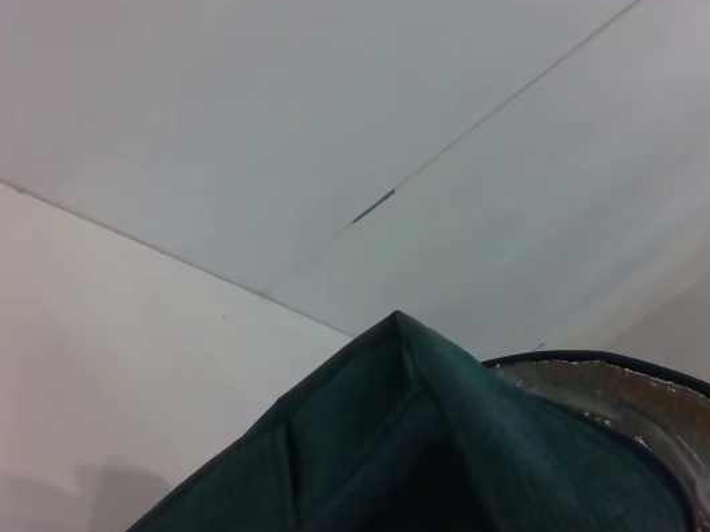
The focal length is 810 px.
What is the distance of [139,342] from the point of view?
46.3 centimetres

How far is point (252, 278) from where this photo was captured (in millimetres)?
665

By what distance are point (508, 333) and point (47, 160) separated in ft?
2.799

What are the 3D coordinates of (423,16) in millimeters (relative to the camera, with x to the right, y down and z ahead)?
(43, -155, 509)

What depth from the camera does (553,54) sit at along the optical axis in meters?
0.624

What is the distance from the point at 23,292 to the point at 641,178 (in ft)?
2.464

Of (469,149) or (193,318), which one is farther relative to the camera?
(469,149)

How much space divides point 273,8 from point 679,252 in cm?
107.0

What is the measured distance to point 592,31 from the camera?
24.69 inches

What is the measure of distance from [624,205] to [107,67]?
0.741m

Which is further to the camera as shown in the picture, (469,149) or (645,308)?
(645,308)

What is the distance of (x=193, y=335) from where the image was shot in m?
0.532

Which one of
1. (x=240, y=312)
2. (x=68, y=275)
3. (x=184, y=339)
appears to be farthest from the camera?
(x=240, y=312)

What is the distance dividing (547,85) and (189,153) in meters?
0.310

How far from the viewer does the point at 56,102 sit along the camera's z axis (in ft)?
1.364

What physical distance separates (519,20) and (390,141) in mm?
123

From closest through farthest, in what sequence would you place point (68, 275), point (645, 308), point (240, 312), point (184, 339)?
point (68, 275) → point (184, 339) → point (240, 312) → point (645, 308)

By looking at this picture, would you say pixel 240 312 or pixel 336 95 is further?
pixel 240 312

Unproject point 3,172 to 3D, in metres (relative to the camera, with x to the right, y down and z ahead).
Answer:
(-0.184, -0.049, 0.435)

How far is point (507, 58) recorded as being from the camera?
1.954 ft

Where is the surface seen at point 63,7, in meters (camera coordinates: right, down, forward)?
(-0.131, -0.117, 0.374)

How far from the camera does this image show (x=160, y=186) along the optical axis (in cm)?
51.1

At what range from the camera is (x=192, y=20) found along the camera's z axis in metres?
0.418
